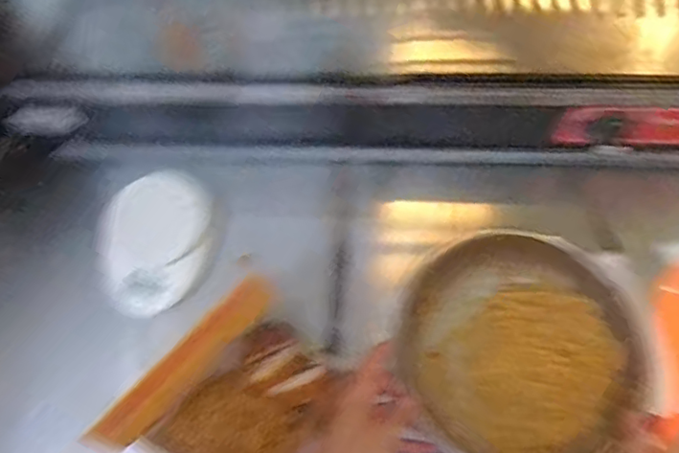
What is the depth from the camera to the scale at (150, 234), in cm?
64.0
